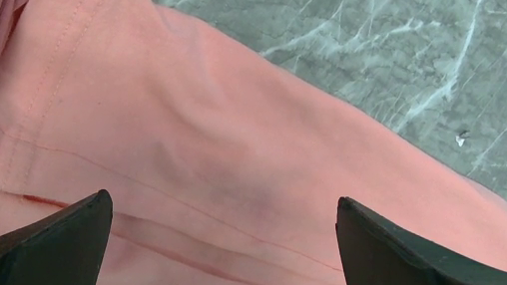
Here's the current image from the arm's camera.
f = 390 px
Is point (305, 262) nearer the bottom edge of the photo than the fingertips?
yes
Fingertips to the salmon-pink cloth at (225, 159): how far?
0.075 m
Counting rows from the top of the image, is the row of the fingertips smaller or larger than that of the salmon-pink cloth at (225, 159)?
larger
